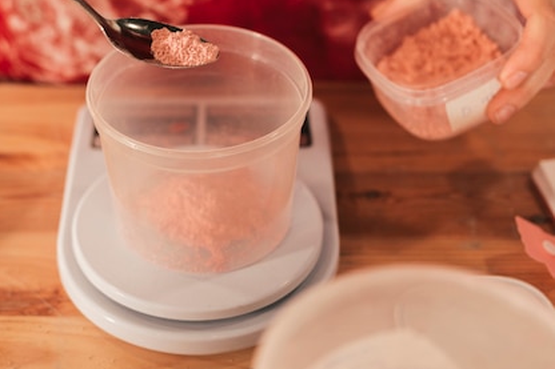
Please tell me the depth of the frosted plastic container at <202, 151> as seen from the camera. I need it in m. 0.703 m
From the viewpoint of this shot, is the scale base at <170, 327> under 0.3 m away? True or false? false
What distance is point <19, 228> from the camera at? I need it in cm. 81.3 cm
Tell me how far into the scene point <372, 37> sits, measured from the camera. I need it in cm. 84.8 cm
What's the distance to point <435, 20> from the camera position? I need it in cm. 85.8 cm
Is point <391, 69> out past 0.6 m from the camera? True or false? true
